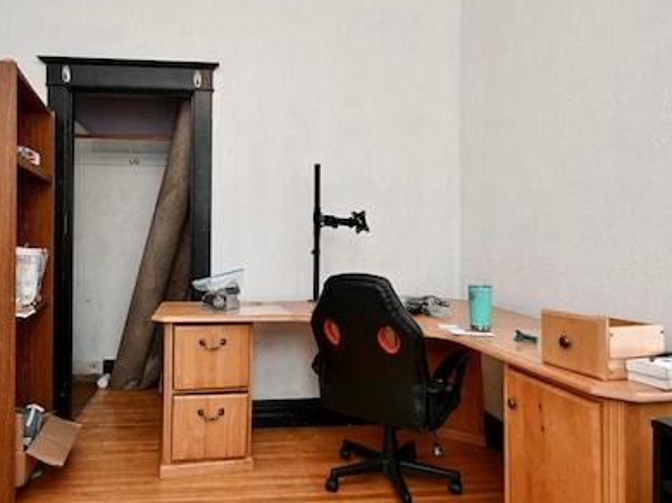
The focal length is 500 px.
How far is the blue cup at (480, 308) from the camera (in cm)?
188.1
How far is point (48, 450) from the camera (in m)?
2.146
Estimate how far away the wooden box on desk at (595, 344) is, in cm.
121.4
